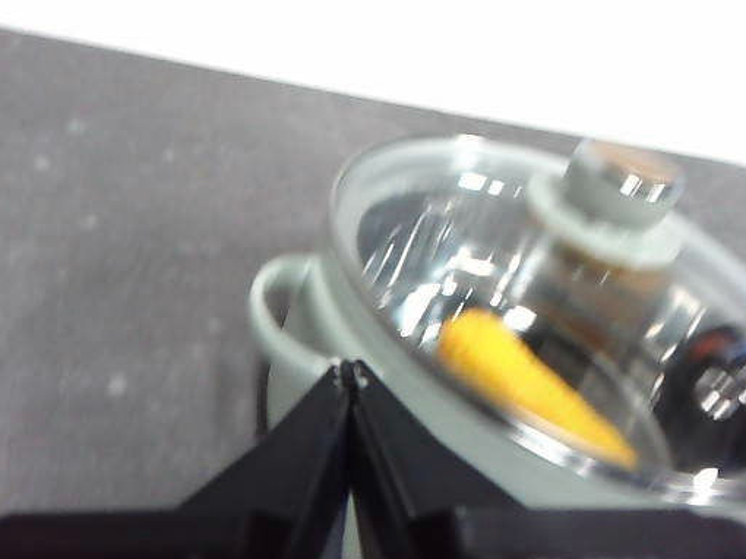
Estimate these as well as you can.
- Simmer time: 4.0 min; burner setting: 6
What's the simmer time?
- The simmer time is 4.0 min.
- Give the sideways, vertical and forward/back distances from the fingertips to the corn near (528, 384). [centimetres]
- Right by 8.6 cm, then down by 10.0 cm, then forward by 15.9 cm.
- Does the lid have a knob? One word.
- Yes
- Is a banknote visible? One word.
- No
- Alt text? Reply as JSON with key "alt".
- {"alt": "A pale green pot with a clear lid on a dark grey surface, with a yellow item visible inside"}
